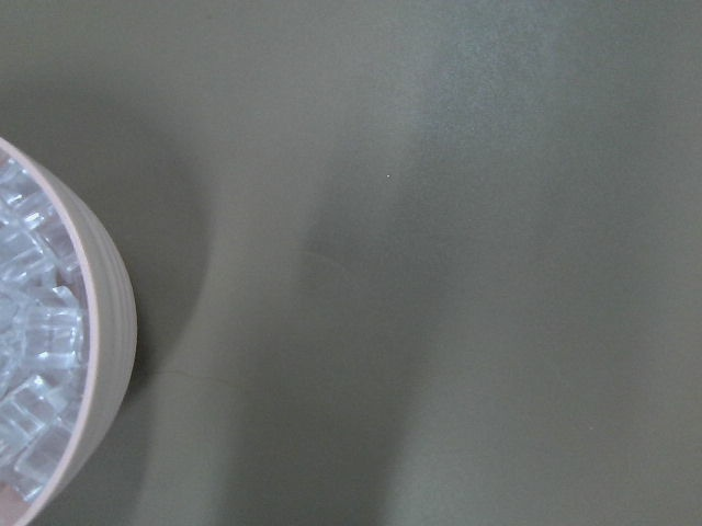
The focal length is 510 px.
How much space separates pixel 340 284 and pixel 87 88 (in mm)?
198

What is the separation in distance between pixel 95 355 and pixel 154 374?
0.10 meters

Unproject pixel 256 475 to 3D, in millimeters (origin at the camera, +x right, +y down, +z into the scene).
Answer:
(-54, 121, 287)

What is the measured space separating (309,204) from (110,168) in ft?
0.41

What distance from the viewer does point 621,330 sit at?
10.70 inches

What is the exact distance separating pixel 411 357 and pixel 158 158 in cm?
19.0

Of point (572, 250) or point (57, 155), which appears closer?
point (572, 250)

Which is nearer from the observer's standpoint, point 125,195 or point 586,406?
point 586,406

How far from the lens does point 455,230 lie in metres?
0.28

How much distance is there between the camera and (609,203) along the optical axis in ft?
0.91

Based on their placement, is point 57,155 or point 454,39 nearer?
point 454,39

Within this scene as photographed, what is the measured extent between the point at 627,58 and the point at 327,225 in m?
0.19

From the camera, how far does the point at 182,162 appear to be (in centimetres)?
30.2

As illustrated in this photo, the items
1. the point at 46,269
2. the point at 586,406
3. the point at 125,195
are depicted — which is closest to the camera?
the point at 46,269

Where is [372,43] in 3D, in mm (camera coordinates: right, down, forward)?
(12, -127, 295)

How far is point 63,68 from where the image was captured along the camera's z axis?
1.029 ft

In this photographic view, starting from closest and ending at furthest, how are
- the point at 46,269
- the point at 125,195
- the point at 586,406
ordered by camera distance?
the point at 46,269 < the point at 586,406 < the point at 125,195

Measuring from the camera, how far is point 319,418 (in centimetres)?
28.5

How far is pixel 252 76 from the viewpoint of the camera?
301 millimetres

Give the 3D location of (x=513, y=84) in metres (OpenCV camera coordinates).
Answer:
(0.091, -0.099, 0.285)

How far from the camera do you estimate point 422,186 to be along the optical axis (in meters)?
0.29

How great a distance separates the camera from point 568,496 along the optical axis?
0.27m
